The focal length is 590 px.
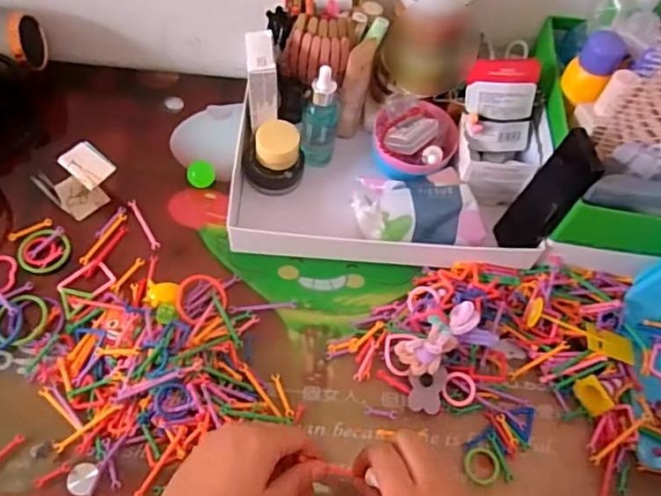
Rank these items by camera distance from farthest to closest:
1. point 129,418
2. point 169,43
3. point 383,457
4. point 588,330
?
point 169,43, point 588,330, point 129,418, point 383,457

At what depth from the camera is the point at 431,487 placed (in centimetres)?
38.4

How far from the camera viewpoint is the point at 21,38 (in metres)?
0.594

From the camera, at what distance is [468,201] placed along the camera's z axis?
563 millimetres

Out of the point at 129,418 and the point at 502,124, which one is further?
the point at 502,124

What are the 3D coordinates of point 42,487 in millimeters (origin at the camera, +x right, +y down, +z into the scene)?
(-229, 191, 463)

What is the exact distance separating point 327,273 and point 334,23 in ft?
0.777

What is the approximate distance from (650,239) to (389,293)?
0.237m

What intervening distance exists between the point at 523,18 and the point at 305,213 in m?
0.296

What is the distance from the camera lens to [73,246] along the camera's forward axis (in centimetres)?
56.3

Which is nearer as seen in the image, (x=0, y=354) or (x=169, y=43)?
(x=0, y=354)

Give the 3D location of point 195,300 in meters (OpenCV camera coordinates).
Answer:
(-0.125, 0.049, 0.542)

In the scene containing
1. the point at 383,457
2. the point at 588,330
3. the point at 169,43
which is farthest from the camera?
the point at 169,43

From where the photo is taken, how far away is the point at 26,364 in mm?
502

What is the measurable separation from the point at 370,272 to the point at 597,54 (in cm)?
28.2

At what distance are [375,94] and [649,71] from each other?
26.3 cm

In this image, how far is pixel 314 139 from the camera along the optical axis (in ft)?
1.976

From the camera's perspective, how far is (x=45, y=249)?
0.555 meters

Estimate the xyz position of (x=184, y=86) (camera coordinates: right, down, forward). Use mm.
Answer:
(-170, -189, 685)

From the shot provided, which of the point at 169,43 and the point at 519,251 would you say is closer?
the point at 519,251

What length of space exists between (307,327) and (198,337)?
0.333 ft

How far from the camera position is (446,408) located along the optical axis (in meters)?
0.522

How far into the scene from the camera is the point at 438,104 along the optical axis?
24.09 inches
